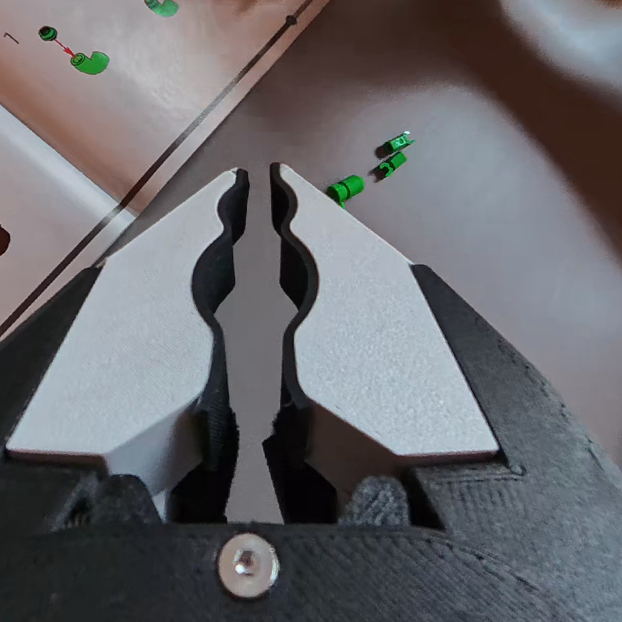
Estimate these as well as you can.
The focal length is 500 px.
How far apart, point to point, are the spot at (x=65, y=223) and the spot at (x=200, y=430)?
(1) 4.9 cm
(2) 10.7 cm
=> 2
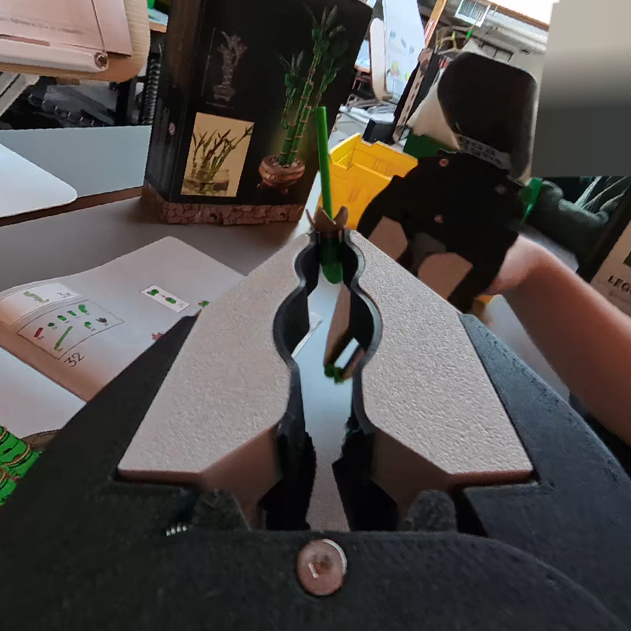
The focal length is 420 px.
How far apart, point to point, are the spot at (x=399, y=59) and the green stem seen at (x=323, y=173)?
(1) 142.9 cm
(2) 79.7 cm
=> 1
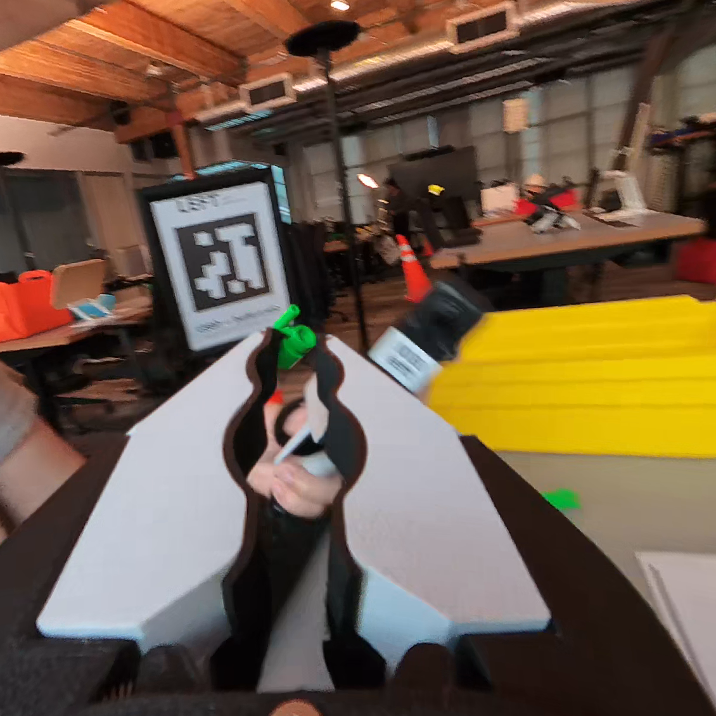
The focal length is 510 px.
How far apart, point to point, are the bright yellow plastic bin seen at (x=618, y=382) and the pale grey table seen at (x=684, y=507)?
(1) 11.2 cm
(2) 3.0 cm
(3) 1.5 cm
(4) 5.8 cm
=> 1
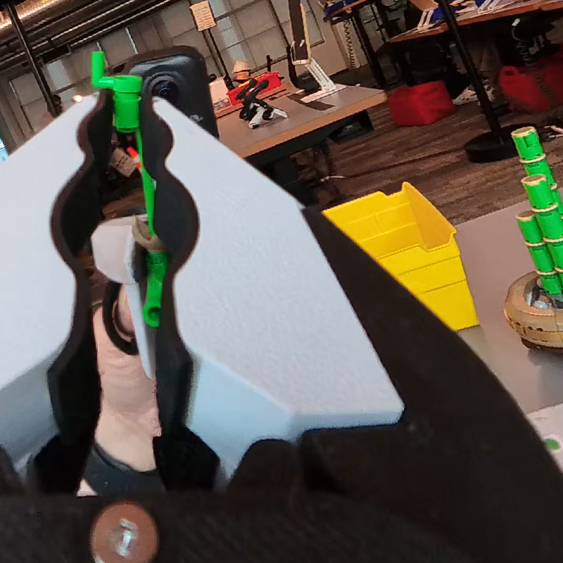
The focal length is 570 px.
How far apart, point to point, are the spot at (x=231, y=106) and the spot at (x=129, y=396)?
(1) 397.2 cm
(2) 243.3 cm
(3) 149.1 cm
=> 1
